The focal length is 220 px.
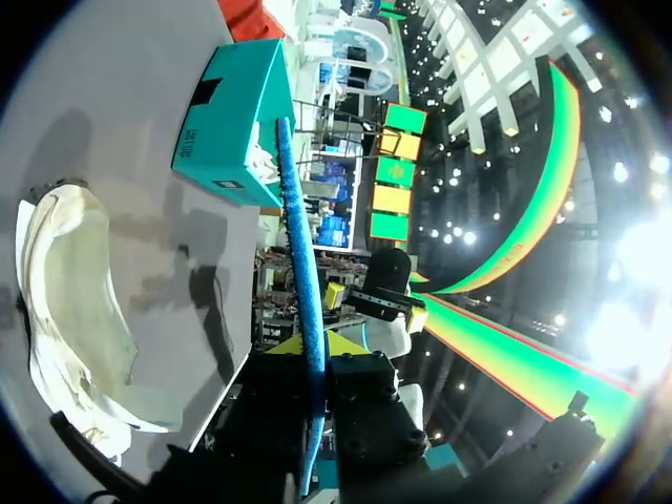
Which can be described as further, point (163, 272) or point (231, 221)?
point (231, 221)

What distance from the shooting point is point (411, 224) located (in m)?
6.861

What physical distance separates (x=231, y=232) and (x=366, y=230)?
6535mm

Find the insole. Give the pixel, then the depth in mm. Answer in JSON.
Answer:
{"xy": [307, 293], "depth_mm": 70}

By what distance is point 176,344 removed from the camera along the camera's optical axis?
333 mm

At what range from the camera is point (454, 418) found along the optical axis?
3.566 m

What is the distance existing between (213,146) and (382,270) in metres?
0.322

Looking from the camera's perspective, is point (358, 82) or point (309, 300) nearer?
point (309, 300)

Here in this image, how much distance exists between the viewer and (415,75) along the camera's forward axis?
5.143 metres

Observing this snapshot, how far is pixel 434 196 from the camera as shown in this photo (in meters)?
5.888

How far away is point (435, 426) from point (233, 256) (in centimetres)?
647.0

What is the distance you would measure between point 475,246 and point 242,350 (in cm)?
508.1

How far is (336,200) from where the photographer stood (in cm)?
675.8

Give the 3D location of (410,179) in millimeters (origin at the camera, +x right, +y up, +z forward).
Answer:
(2626, 2356, 6626)

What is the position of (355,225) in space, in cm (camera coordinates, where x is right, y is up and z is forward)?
(82.4, 82.7, 692.8)

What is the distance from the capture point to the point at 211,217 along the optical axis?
0.468m

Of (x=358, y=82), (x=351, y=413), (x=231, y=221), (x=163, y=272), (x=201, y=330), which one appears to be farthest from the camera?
(x=358, y=82)

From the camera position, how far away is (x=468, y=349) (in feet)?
11.255
